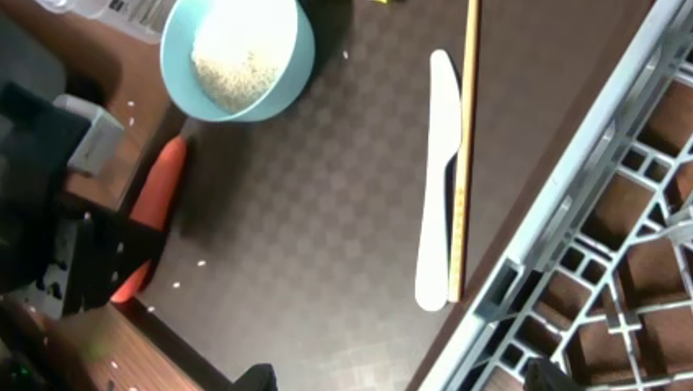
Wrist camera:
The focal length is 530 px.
**What's the range from the camera to the spot at pixel [322, 231]?
A: 82.1 centimetres
B: 18.0 centimetres
C: 38.4 centimetres**
C

**The spot at pixel [84, 328] is how far from the spot at pixel [672, 287]?
A: 46.5 centimetres
B: 90.5 centimetres**
A

**Is the spot at pixel [159, 134] farther from the camera than the spot at pixel [680, 249]?
A: Yes
B: No**
A

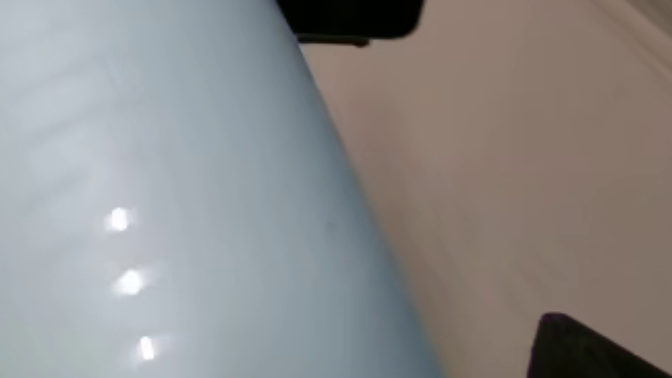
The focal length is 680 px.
**What's the range from the camera to the spot at pixel [623, 25]?
A: 49.1 centimetres
B: 89.2 centimetres**
A

**The spot at pixel [169, 335] is how far from the spot at pixel [623, 25]?
A: 95.2 centimetres
B: 184.6 centimetres
C: 49.1 centimetres**
C

**Is the spot at pixel [511, 320] farther from the camera than the spot at pixel [169, 335]?
A: Yes
B: No**
A

